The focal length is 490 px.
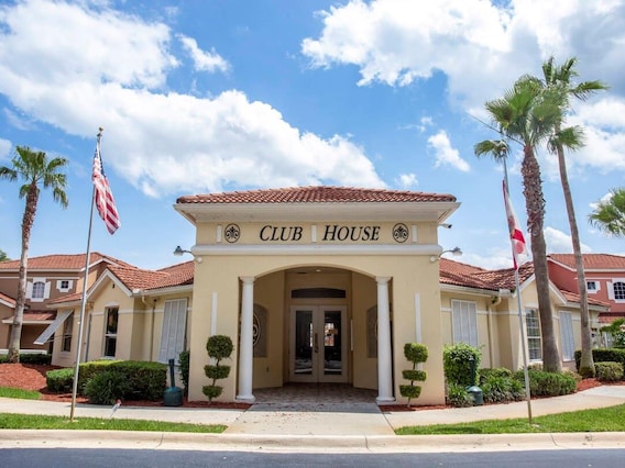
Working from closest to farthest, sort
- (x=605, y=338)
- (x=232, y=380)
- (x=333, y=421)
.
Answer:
(x=333, y=421), (x=232, y=380), (x=605, y=338)

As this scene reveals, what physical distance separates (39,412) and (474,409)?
9.88 m

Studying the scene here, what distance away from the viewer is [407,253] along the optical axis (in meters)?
12.8

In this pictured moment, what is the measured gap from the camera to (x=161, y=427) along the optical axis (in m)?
8.74

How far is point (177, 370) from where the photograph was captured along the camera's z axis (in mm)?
14913

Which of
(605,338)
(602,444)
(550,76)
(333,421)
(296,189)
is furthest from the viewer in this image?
(605,338)

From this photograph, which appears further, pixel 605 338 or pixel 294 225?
pixel 605 338

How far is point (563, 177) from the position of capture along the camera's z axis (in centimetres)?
1877

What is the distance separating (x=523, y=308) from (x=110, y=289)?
1504cm

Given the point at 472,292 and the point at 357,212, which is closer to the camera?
the point at 357,212

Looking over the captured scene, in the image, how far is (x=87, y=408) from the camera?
36.5ft

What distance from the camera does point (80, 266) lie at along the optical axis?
35552 mm

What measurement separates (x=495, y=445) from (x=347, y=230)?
251 inches

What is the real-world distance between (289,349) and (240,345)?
4.71 meters

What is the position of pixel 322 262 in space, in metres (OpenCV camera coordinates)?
(0.27, 0.74, 12.84)

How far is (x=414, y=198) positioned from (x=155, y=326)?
995 cm

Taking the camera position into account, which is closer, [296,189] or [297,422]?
[297,422]

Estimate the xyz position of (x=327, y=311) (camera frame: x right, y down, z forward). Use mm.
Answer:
(521, 2736, 17180)

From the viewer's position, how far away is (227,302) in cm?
1270

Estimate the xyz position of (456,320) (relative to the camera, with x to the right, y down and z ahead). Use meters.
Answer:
(4.69, 2.82, 15.99)

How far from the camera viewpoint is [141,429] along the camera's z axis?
8.60 metres

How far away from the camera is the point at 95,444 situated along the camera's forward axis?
8.00 meters

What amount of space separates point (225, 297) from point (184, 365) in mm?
2277
